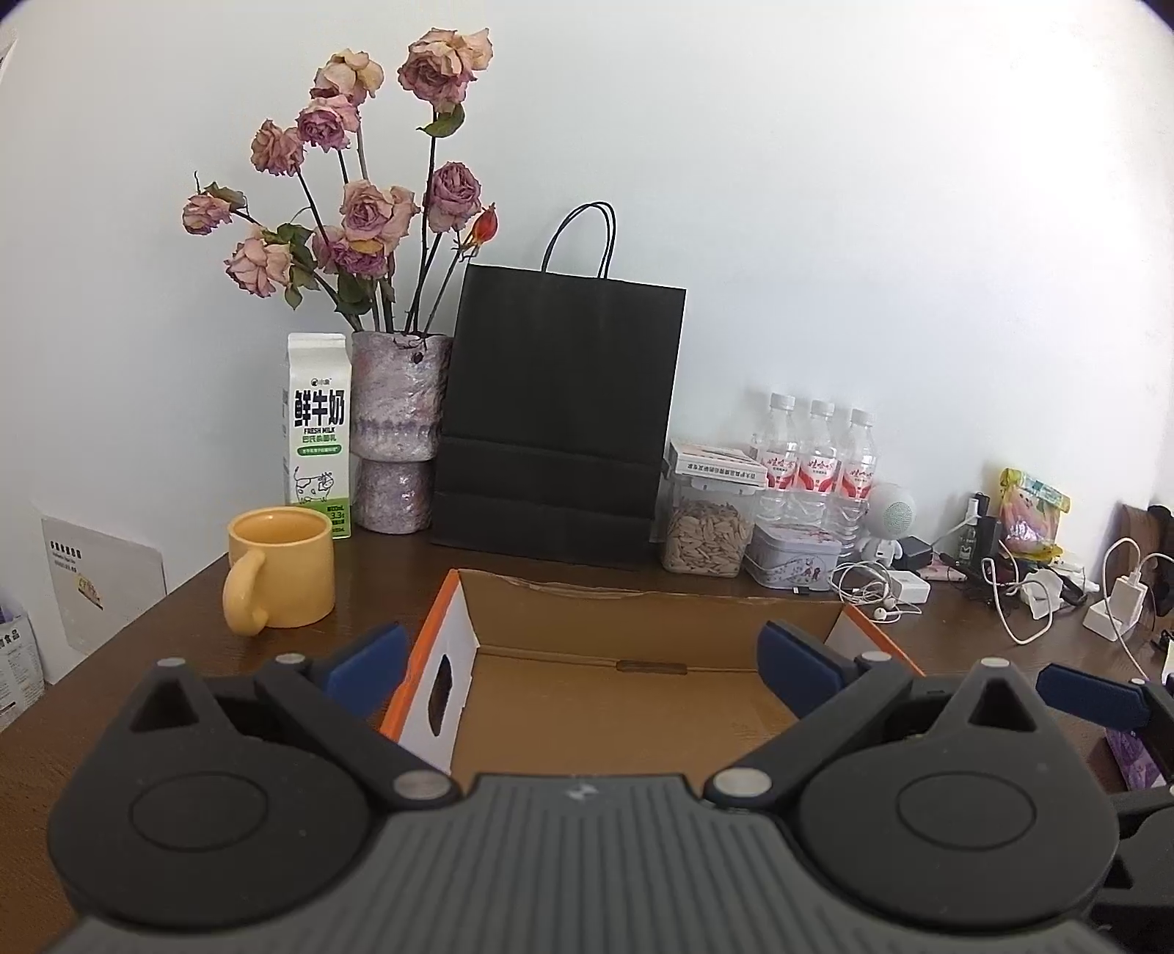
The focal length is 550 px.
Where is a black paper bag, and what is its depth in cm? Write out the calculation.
Position in the image: (558, 411)
Endpoints: (451, 363), (671, 394)
Span in pixels = sqrt((671 - 451)^2 + (394 - 363)^2) = 222 px
True span ≈ 24.3 cm
Depth = focal length * true span / span in pixels = 550 * 24.3 / 222 = 60.2 cm
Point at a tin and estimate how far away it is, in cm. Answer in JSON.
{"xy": [792, 554], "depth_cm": 61.0}
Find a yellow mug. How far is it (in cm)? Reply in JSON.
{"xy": [282, 565], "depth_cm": 37.5}
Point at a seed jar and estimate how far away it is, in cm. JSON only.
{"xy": [704, 532], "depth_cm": 61.7}
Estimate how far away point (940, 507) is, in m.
0.734
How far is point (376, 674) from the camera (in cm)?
11.5
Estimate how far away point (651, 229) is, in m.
0.639
